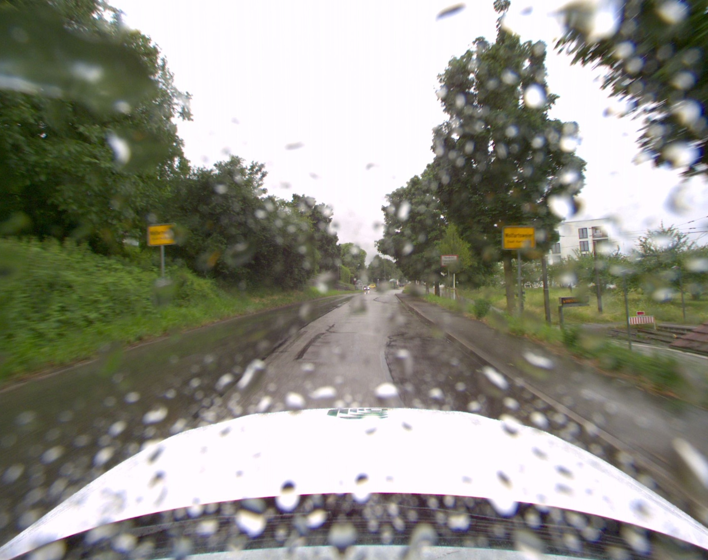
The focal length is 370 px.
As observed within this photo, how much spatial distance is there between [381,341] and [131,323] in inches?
229

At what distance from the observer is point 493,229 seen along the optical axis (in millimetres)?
12264

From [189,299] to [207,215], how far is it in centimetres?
503

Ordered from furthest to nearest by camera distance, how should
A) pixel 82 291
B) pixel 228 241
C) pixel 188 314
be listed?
pixel 228 241 → pixel 188 314 → pixel 82 291

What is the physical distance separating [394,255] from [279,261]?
11.2 meters

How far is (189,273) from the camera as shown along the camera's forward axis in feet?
48.5

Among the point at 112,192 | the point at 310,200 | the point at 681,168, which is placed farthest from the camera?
the point at 310,200

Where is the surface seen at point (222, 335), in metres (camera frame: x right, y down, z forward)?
(-4.78, 1.99, 13.47)

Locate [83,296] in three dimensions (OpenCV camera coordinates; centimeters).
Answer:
(-597, 34, 812)

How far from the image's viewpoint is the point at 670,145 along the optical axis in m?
4.22

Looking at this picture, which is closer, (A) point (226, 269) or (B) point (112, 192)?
(B) point (112, 192)

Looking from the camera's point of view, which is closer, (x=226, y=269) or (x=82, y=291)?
(x=82, y=291)

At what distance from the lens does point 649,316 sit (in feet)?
96.8

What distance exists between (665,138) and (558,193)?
8.66m

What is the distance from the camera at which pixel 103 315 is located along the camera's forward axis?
8.02 meters

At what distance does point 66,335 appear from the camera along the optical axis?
279 inches

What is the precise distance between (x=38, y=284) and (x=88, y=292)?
4.27ft

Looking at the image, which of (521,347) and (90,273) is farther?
(90,273)

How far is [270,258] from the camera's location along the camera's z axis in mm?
21193

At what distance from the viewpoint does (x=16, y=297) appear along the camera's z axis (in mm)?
6254

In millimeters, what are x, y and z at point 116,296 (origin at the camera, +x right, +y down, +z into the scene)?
(-5819, 398, 9044)

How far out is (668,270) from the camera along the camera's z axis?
35.3 m

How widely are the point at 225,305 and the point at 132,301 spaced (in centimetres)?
478
